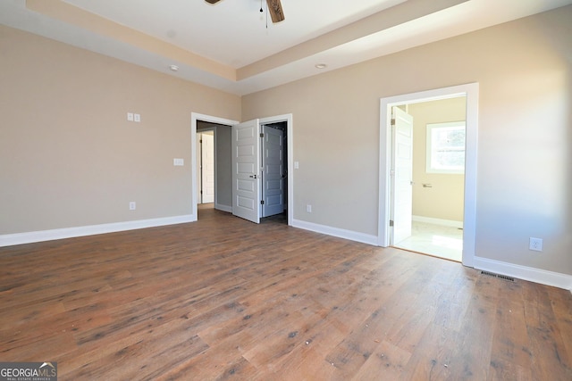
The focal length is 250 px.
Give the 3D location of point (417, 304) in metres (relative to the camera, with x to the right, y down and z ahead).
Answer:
(1.09, 0.94, 2.07)

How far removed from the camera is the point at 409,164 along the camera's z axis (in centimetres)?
405

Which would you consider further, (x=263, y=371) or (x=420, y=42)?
(x=420, y=42)

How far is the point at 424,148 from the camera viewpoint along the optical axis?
17.9 feet

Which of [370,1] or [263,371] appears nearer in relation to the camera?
[263,371]

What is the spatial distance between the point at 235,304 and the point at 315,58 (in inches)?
134

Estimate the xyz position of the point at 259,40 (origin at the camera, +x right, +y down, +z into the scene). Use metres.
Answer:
(-0.38, -2.19, 3.65)

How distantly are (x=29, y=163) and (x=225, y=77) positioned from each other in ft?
10.4

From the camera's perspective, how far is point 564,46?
2.37m

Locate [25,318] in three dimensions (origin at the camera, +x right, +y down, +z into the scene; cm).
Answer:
(-185, 91, 178)

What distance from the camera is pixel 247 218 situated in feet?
17.5

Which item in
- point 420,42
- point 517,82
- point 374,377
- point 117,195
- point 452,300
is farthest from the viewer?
point 117,195

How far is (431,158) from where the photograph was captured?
539 cm

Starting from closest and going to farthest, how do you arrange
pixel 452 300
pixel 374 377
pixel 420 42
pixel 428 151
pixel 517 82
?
pixel 374 377 → pixel 452 300 → pixel 517 82 → pixel 420 42 → pixel 428 151

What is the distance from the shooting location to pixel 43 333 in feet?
5.34

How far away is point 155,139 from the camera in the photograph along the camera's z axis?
4547 millimetres

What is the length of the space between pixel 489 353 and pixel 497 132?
225 cm

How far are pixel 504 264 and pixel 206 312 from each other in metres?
3.07

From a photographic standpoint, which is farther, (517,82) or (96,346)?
(517,82)

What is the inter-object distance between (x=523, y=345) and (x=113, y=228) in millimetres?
5050

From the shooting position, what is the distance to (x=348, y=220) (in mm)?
4008

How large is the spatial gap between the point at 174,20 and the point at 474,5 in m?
3.35

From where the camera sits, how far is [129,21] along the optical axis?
326cm
